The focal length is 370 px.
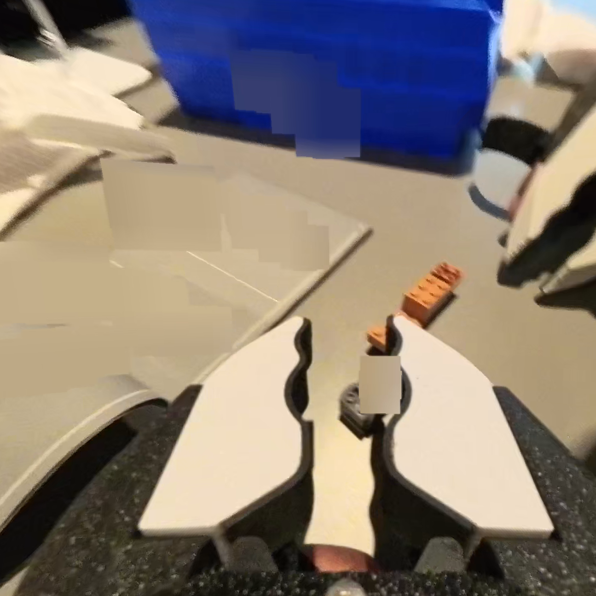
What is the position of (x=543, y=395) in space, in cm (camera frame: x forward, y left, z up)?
(17.2, -13.0, -5.1)

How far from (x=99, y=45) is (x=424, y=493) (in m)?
0.659

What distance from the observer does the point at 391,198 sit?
29.8 centimetres

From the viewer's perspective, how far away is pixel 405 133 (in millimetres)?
330

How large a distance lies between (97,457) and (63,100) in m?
0.320

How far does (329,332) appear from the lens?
215mm

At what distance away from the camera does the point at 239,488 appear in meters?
0.065

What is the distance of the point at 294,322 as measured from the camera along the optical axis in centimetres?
12.1

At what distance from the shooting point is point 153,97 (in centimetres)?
44.8

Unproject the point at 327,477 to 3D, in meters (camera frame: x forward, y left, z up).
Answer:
(0.158, -0.015, -0.083)

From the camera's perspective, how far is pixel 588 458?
14.7cm

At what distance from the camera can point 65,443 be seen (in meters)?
0.146

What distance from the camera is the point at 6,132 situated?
0.310 meters

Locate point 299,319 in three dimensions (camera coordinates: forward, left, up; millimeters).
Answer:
(122, -2, -8)
